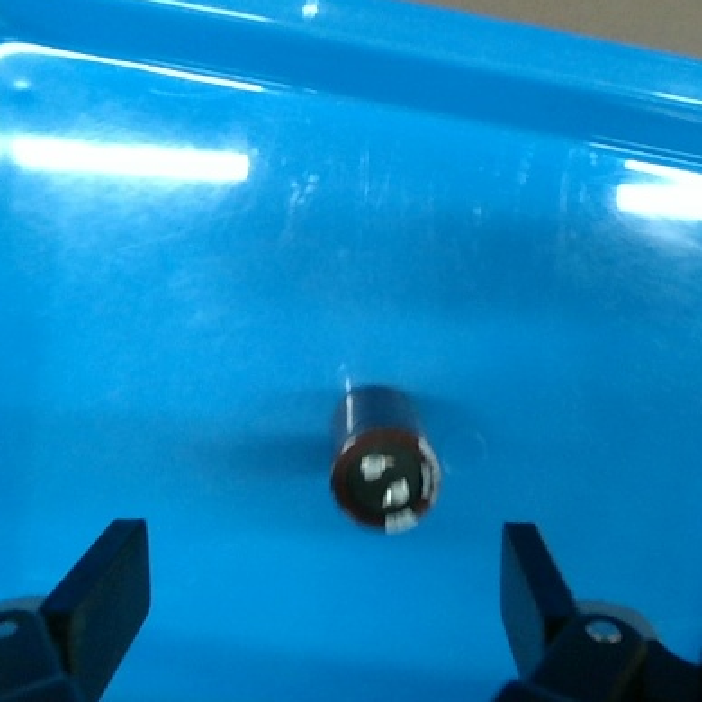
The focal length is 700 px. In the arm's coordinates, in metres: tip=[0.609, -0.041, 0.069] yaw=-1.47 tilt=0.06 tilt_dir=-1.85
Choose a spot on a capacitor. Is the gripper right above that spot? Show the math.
Capacitor: pixel (384, 477)
Going straight down, the gripper lands at: (325, 468)
Gap right in the picture: about 0.017 m
Gap up in the picture: about 0.013 m
Picture right, in the arm's axes = (cos(yaw), sin(yaw)) = (cos(-1.47), sin(-1.47)) = (0.101, -0.995)
Picture up, in the arm's axes = (-sin(yaw), cos(yaw)) = (0.995, 0.101)
Move = gap right * picture right + gap up * picture up = 0.017 * (0.101, -0.995) + 0.013 * (0.995, 0.101) = (0.015, -0.016) m
Target = tip + move = (0.609, -0.041) + (0.015, -0.016) = (0.624, -0.057) m
Length of the move = sqrt(0.015^2 + (-0.016)^2) = 0.022 m
Lined up (within 0.02 m)? 0.022 >= 0.02, so no
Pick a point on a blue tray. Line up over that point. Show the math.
Blue tray: pixel (152, 200)
Going straight down, the gripper lands at: (325, 468)
Gap right in the picture: about -0.051 m
Gap up in the picture: about 0.091 m
Picture right, in the arm's axes = (cos(yaw), sin(yaw)) = (cos(-1.47), sin(-1.47)) = (0.101, -0.995)
Picture up, in the arm's axes = (-sin(yaw), cos(yaw)) = (0.995, 0.101)
Move = gap right * picture right + gap up * picture up = -0.051 * (0.101, -0.995) + 0.091 * (0.995, 0.101) = (0.085, 0.060) m
Target = tip + move = (0.609, -0.041) + (0.085, 0.060) = (0.694, 0.019) m
Length of the move = sqrt(0.085^2 + 0.060^2) = 0.104 m
Lined up before moving (within 0.02 m)? 0.104 >= 0.02, so no
